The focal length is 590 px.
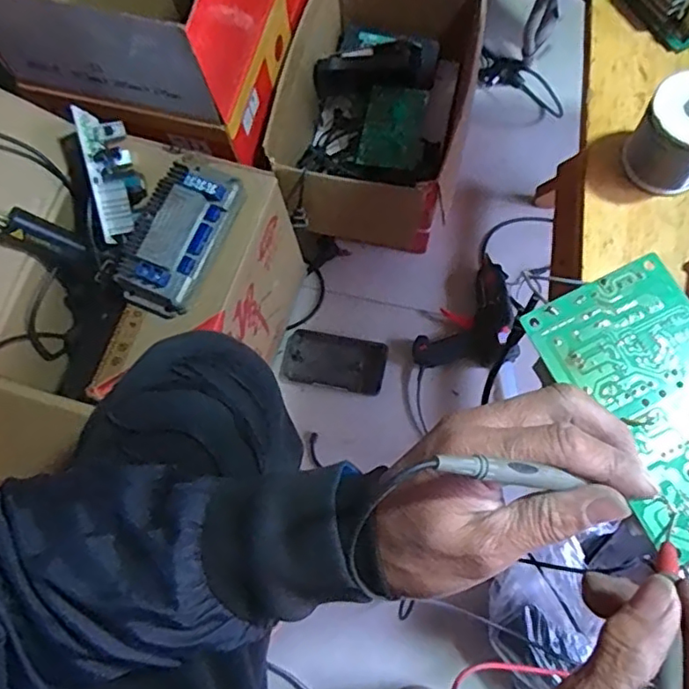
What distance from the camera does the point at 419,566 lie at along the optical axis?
0.865ft

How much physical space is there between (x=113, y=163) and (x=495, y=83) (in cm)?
67.9

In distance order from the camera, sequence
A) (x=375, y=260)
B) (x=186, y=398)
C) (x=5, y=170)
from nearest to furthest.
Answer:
(x=186, y=398), (x=5, y=170), (x=375, y=260)

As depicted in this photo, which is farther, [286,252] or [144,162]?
[286,252]

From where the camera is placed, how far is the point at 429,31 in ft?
3.264

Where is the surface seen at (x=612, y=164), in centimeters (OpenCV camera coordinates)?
(18.3, -12.2, 39.4)

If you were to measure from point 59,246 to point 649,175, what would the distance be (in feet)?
1.953

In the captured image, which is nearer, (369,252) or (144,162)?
(144,162)

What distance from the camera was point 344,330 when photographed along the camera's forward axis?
934mm

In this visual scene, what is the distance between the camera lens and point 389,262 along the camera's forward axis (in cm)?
95.2

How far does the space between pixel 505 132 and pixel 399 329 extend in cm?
41.5

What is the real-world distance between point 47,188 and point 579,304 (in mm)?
609

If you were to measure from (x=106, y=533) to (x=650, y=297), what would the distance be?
31.5cm

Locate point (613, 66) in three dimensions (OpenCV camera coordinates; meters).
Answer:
(0.191, -0.195, 0.413)

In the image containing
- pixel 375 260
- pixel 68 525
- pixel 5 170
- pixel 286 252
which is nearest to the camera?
pixel 68 525

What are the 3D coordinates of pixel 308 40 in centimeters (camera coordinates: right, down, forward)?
(-5.1, -45.7, 92.2)

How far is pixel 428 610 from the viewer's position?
78.4cm

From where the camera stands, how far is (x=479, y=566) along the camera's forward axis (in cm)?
25.1

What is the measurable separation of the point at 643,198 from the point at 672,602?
259 mm

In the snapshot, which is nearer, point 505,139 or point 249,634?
point 249,634

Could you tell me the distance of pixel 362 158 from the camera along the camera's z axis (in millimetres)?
907

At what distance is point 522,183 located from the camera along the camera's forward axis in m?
1.009

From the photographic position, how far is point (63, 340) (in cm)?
77.5
